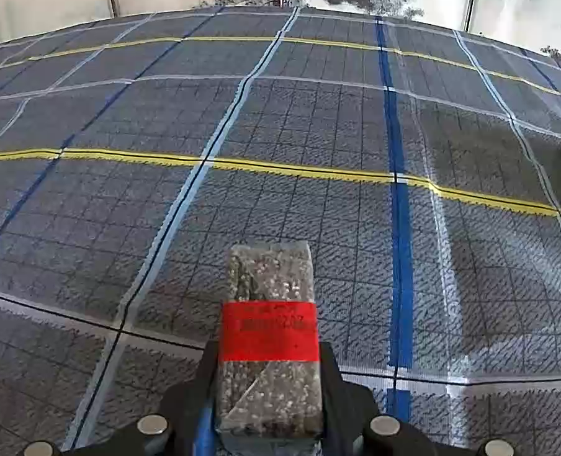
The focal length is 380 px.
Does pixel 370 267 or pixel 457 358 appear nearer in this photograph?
pixel 457 358

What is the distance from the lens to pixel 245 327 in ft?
0.32

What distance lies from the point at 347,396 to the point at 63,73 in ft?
1.32

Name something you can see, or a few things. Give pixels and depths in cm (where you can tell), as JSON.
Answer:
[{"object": "checked bench", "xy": [491, 319], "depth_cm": 13.3}, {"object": "red band", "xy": [269, 338]}]

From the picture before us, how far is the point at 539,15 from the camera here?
2.376ft

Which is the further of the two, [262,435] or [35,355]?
[35,355]

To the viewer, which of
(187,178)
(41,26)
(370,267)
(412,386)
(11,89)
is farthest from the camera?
(41,26)

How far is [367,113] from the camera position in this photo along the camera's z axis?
243 millimetres

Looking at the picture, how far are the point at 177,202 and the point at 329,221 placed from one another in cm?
7.4

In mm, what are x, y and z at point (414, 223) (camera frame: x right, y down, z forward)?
(63, -3, 172)

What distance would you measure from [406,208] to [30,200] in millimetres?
208

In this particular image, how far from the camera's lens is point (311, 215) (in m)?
0.17

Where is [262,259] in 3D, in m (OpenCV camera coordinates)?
(-0.005, 0.009, 0.112)

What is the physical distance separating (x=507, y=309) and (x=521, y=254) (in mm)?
38

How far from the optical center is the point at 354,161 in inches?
8.05

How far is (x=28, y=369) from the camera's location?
11.9cm

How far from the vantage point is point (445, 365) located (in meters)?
0.12

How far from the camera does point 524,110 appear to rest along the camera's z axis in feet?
0.88
